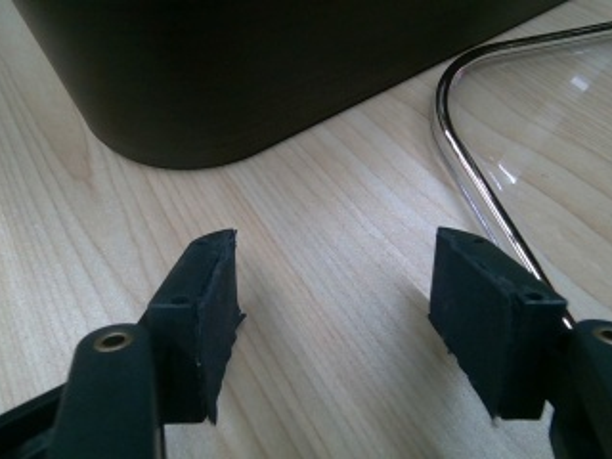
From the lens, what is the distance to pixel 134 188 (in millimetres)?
128

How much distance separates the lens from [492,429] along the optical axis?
0.306 ft

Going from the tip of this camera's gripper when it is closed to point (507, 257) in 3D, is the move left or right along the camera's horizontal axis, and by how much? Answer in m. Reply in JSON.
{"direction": "right", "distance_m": 0.030}

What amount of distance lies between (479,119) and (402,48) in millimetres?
36

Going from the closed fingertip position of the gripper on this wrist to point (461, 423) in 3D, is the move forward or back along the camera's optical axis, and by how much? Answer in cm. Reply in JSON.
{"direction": "back", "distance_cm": 1.9}

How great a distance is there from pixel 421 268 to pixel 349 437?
4.7 cm

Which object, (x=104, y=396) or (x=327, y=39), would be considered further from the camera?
(x=327, y=39)

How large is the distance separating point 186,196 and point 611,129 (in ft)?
0.47

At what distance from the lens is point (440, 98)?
0.14 m

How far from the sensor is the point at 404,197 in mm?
126

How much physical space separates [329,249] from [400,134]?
0.165ft

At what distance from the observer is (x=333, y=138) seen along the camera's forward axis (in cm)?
13.9

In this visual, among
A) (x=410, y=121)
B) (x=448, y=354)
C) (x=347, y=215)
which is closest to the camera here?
(x=448, y=354)

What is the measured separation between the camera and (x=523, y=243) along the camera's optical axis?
0.12 meters

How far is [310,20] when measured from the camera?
0.11 meters

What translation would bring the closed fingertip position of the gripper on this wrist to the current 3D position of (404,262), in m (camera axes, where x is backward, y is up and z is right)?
(-0.002, -0.003, 0.020)

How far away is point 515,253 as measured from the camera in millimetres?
115

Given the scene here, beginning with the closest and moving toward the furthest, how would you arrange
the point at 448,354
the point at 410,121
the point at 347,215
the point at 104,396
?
the point at 104,396, the point at 448,354, the point at 347,215, the point at 410,121

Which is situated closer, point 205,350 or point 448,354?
point 205,350

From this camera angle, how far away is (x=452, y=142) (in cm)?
13.6

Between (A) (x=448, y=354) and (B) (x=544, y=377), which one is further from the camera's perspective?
(A) (x=448, y=354)

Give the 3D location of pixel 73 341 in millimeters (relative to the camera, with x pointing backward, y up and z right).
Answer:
(-103, -28, -58)

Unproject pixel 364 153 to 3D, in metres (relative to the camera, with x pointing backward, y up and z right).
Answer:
(-0.135, 0.024, 0.019)

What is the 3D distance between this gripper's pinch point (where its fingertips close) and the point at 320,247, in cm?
0.6

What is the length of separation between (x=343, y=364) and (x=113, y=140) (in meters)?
0.10

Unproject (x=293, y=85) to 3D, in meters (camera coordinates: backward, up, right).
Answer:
(-0.120, 0.042, -0.004)

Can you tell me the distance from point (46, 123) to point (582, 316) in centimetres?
17.5
